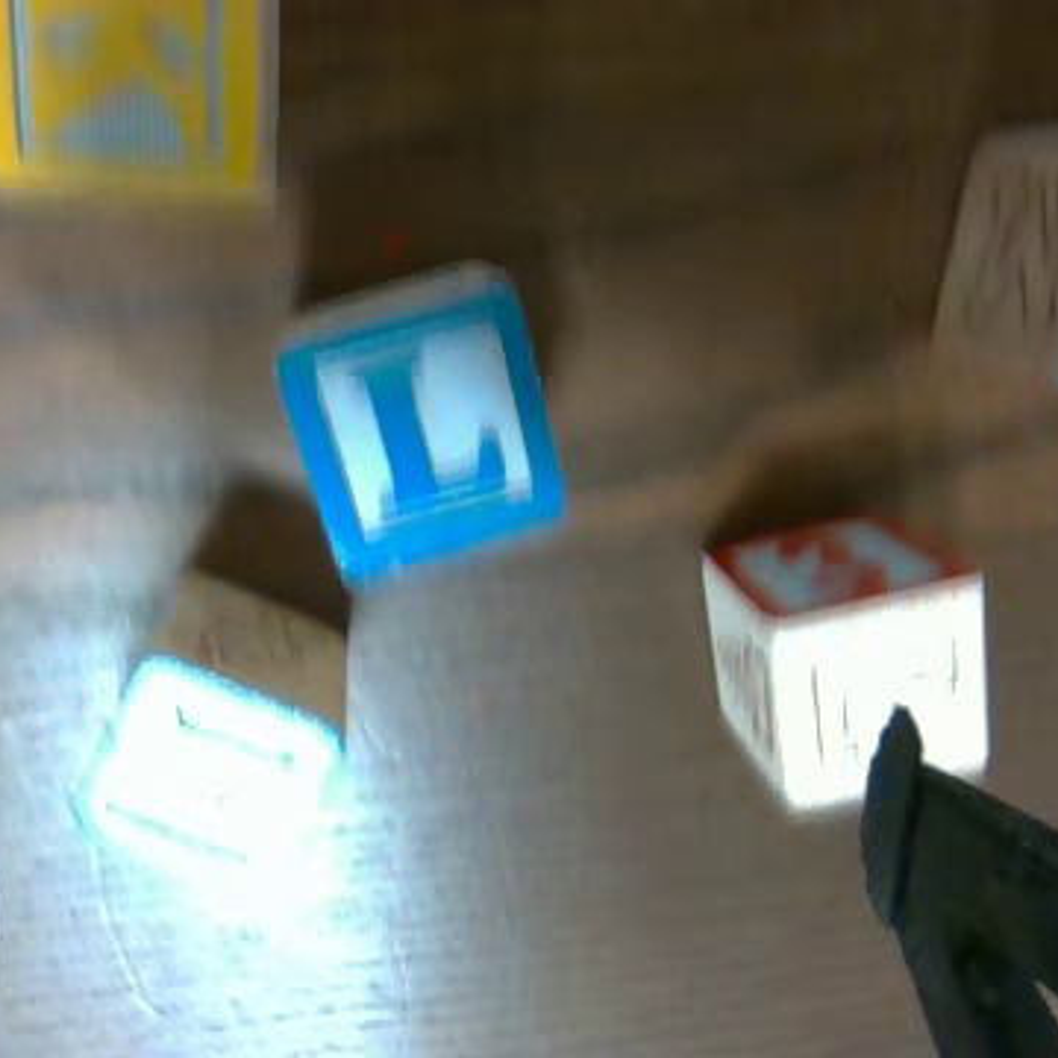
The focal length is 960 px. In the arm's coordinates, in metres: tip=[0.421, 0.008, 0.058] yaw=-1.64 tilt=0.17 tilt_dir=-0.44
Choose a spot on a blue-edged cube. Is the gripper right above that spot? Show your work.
Blue-edged cube: at (218, 762)
Going straight down, the gripper lands at: (379, 631)
Error right in the image ~ -0.023 m
Error up in the image ~ -0.007 m
Image right, in the arm's axes = (cos(yaw), sin(yaw)) = (cos(-1.64), sin(-1.64)) = (-0.069, -0.998)
Image up, in the arm's axes = (-sin(yaw), cos(yaw)) = (0.998, -0.069)
Move = error right * image right + error up * image up = -0.023 * (-0.069, -0.998) + (-0.007) * (0.998, -0.069) = (-0.005, 0.023) m
Goal = tip + move = (0.421, 0.008) + (-0.005, 0.023) = (0.416, 0.031) m
Length of the move = sqrt((-0.005)**2 + 0.023**2) = 0.024 m
Lined up (within 0.02 m)? 0.024 >= 0.02, so no
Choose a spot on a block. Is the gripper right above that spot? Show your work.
Block: at (407, 362)
Going straight down, the gripper lands at: (379, 631)
Error right in the image ~ 0.003 m
Error up in the image ~ 0.047 m
Image right, in the arm's axes = (cos(yaw), sin(yaw)) = (cos(-1.64), sin(-1.64)) = (-0.069, -0.998)
Image up, in the arm's axes = (-sin(yaw), cos(yaw)) = (0.998, -0.069)
Move = error right * image right + error up * image up = 0.003 * (-0.069, -0.998) + 0.047 * (0.998, -0.069) = (0.047, -0.006) m
Goal = tip + move = (0.421, 0.008) + (0.047, -0.006) = (0.468, 0.002) m
Length of the move = sqrt(0.047**2 + (-0.006)**2) = 0.047 m
Lined up (within 0.02 m)? 0.047 >= 0.02, so no
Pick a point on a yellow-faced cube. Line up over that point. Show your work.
Yellow-faced cube: at (127, 83)
Going straight down, the gripper lands at: (379, 631)
Error right in the image ~ -0.028 m
Error up in the image ~ 0.077 m
Image right, in the arm's axes = (cos(yaw), sin(yaw)) = (cos(-1.64), sin(-1.64)) = (-0.069, -0.998)
Image up, in the arm's axes = (-sin(yaw), cos(yaw)) = (0.998, -0.069)
Move = error right * image right + error up * image up = -0.028 * (-0.069, -0.998) + 0.077 * (0.998, -0.069) = (0.079, 0.023) m
Goal = tip + move = (0.421, 0.008) + (0.079, 0.023) = (0.500, 0.031) m
Length of the move = sqrt(0.079**2 + 0.023**2) = 0.082 m
Lined up already (within 0.02 m)? 0.082 >= 0.02, so no
